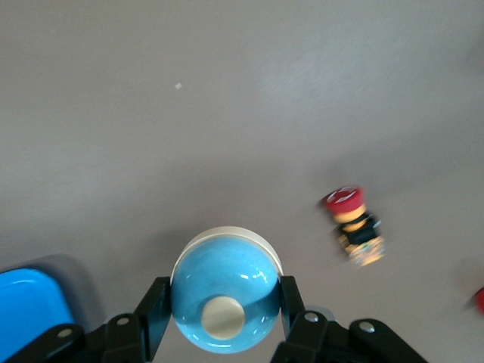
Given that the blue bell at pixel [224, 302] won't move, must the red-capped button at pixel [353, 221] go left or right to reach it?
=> left
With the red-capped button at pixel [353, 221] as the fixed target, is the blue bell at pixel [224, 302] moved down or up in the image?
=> up
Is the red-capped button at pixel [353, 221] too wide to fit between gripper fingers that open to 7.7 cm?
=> Nope
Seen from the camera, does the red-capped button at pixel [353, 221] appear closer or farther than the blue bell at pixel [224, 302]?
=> farther
